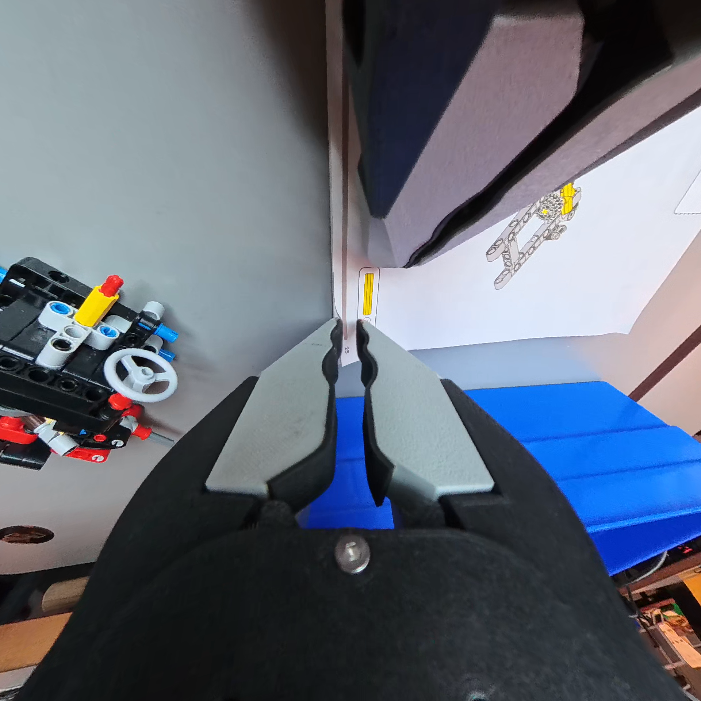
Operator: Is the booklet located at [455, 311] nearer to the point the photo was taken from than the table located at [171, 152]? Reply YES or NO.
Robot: NO
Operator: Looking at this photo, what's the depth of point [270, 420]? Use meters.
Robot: 0.080 m
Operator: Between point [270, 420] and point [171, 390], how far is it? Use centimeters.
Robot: 5.5 cm
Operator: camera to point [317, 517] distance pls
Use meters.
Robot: 0.128 m
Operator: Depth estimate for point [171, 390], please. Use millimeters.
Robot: 111 mm
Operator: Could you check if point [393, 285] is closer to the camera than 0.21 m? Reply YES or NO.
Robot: YES
